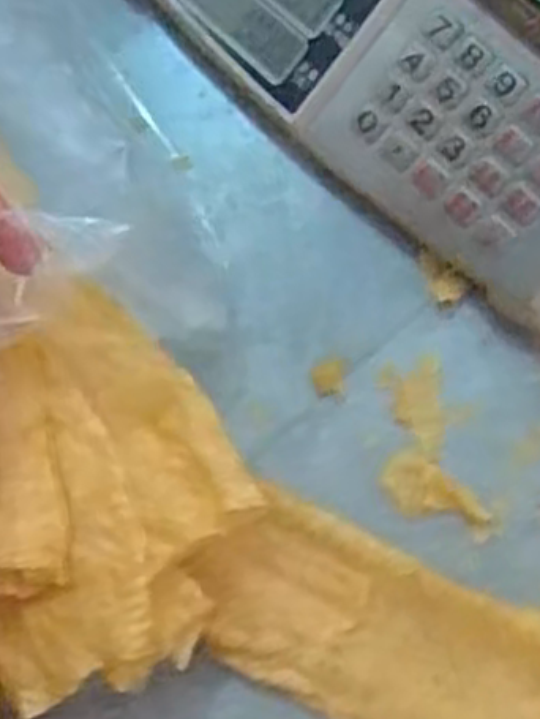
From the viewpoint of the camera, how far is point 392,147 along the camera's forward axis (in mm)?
547

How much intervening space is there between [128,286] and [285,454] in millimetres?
111

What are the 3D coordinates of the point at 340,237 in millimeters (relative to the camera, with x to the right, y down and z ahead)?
(36, -63, 591)

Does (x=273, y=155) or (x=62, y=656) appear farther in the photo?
(x=273, y=155)

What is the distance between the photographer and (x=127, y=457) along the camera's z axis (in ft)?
1.72

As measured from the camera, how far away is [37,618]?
19.22 inches

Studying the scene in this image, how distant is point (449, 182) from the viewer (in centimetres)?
54.5

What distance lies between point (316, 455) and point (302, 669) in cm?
9.5

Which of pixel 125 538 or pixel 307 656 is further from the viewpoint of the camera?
pixel 307 656

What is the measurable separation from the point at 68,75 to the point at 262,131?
10.8cm

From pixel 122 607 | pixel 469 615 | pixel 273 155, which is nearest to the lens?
pixel 122 607

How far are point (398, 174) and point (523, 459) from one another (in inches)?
5.90

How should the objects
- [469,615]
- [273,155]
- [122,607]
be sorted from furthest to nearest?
[273,155] → [469,615] → [122,607]

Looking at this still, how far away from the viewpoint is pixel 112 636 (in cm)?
47.4

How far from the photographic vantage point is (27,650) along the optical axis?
48.8 cm

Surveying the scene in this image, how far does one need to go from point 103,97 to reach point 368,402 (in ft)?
0.70

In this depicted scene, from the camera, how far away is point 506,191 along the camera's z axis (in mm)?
531

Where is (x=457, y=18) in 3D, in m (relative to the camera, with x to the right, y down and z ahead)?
(0.088, -0.161, 0.523)

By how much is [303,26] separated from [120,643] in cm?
29.6

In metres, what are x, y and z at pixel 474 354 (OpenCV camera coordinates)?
(0.101, -0.002, 0.567)

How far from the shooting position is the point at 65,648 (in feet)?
1.58

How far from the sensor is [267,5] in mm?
565

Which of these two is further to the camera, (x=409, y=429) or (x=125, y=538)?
(x=409, y=429)
